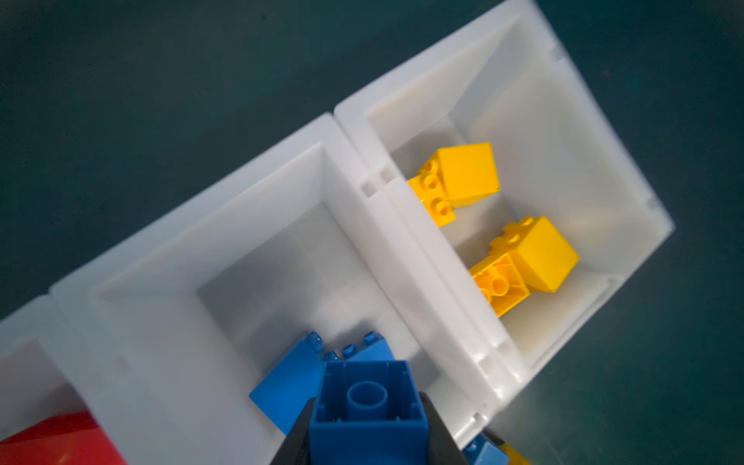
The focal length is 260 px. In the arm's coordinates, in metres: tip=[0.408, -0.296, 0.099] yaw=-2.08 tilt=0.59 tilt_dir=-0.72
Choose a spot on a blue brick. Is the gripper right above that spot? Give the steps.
Blue brick: pixel (373, 351)
Going straight down, the gripper lands at: (364, 402)
Error right in the picture ≈ 0.017 m
Error up in the picture ≈ -0.001 m
Picture right, in the arm's axes = (cos(yaw), sin(yaw)) = (cos(-2.08), sin(-2.08)) = (-0.487, -0.873)
Picture up, in the arm's axes = (-sin(yaw), cos(yaw)) = (0.873, -0.487)
Move = error right × picture right + error up × picture up = 0.017 × (-0.487, -0.873) + (-0.001) × (0.873, -0.487) = (-0.009, -0.014) m
Goal = tip + move = (0.408, -0.296) + (-0.009, -0.014) = (0.399, -0.310) m
Distance to move = √((-0.009)² + (-0.014)²) = 0.017 m
Lined up (within 0.02 m)? 0.017 < 0.02, so yes
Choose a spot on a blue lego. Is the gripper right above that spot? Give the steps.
Blue lego: pixel (391, 436)
Going straight down, the gripper lands at: (364, 402)
Error right in the picture ≈ 0.004 m
Error up in the picture ≈ 0.001 m
Picture right, in the arm's axes = (cos(yaw), sin(yaw)) = (cos(-2.08), sin(-2.08)) = (-0.487, -0.873)
Picture up, in the arm's axes = (-sin(yaw), cos(yaw)) = (0.873, -0.487)
Move = error right × picture right + error up × picture up = 0.004 × (-0.487, -0.873) + 0.001 × (0.873, -0.487) = (-0.001, -0.004) m
Goal = tip + move = (0.408, -0.296) + (-0.001, -0.004) = (0.407, -0.300) m
Distance to move = √((-0.001)² + (-0.004)²) = 0.004 m
Lined up (within 0.02 m)? 0.004 < 0.02, so yes
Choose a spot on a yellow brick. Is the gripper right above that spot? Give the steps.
Yellow brick: pixel (543, 255)
Going straight down, the gripper lands at: (364, 402)
Error right in the picture ≈ 0.127 m
Error up in the picture ≈ 0.056 m
Picture right, in the arm's axes = (cos(yaw), sin(yaw)) = (cos(-2.08), sin(-2.08)) = (-0.487, -0.873)
Picture up, in the arm's axes = (-sin(yaw), cos(yaw)) = (0.873, -0.487)
Move = error right × picture right + error up × picture up = 0.127 × (-0.487, -0.873) + 0.056 × (0.873, -0.487) = (-0.013, -0.138) m
Goal = tip + move = (0.408, -0.296) + (-0.013, -0.138) = (0.395, -0.434) m
Distance to move = √((-0.013)² + (-0.138)²) = 0.139 m
Lined up (within 0.02 m)? 0.139 ≥ 0.02, so no
